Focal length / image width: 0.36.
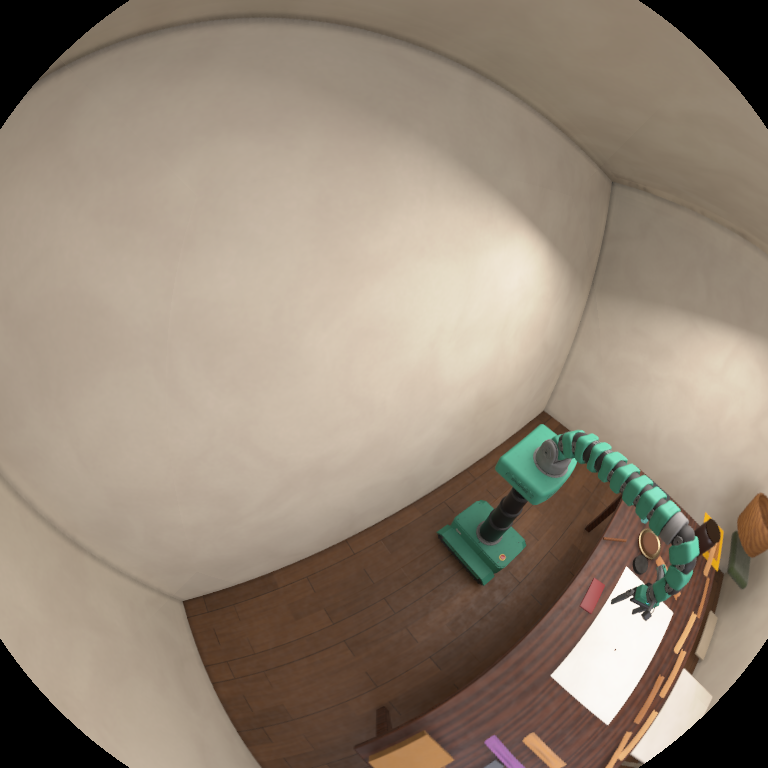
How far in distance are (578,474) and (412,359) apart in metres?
2.31

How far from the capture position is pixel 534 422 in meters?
2.77

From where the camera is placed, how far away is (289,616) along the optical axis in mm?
1291

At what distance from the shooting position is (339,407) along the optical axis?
1060 millimetres

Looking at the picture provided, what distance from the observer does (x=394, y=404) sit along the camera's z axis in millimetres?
1240

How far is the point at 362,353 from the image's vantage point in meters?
0.98

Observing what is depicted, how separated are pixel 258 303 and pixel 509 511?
151.6cm

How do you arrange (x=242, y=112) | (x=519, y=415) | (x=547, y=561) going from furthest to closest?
(x=519, y=415) > (x=547, y=561) > (x=242, y=112)

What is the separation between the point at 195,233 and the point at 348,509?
1.57 m

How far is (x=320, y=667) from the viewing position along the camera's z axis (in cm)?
102.6

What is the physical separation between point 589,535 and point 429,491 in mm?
1519

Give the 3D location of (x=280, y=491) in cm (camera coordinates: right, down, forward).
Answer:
(-46.8, 48.6, 113.3)

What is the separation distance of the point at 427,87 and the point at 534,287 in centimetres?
122.2

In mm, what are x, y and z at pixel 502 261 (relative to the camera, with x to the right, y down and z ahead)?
(551, -569, 1125)

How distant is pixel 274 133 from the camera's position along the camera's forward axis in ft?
1.43

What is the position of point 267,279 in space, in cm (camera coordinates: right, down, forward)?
(-30.9, -27.7, 65.6)

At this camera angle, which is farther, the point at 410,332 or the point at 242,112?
the point at 410,332

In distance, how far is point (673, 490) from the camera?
5.046 ft

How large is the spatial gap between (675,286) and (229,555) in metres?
3.68

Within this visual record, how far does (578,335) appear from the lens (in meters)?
2.28

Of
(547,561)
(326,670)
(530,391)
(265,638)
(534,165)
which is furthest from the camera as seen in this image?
(530,391)

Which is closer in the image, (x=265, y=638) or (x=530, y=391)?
(x=265, y=638)

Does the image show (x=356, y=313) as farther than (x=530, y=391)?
No
